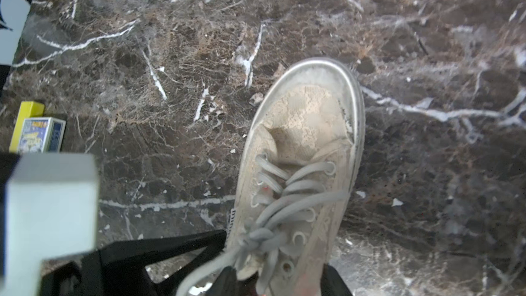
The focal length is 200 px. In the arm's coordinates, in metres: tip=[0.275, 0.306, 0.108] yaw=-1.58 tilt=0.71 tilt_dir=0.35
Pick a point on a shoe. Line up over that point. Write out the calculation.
Shoe: at (304, 141)
Going straight down, the gripper lands at: (288, 260)
Gap right in the picture ≈ 0.007 m
Gap up in the picture ≈ 0.070 m
Picture right, in the arm's axes = (cos(yaw), sin(yaw)) = (cos(-1.58), sin(-1.58)) = (-0.009, -1.000)
Picture up, in the arm's axes = (-sin(yaw), cos(yaw)) = (1.000, -0.009)
Move = gap right × picture right + gap up × picture up = 0.007 × (-0.009, -1.000) + 0.070 × (1.000, -0.009) = (0.070, -0.008) m
Target = tip + move = (0.275, 0.306) + (0.070, -0.008) = (0.345, 0.298) m
Length of the move = √(0.070² + (-0.008)²) = 0.070 m
Lined up before moving (within 0.02 m)? 0.070 ≥ 0.02, so no
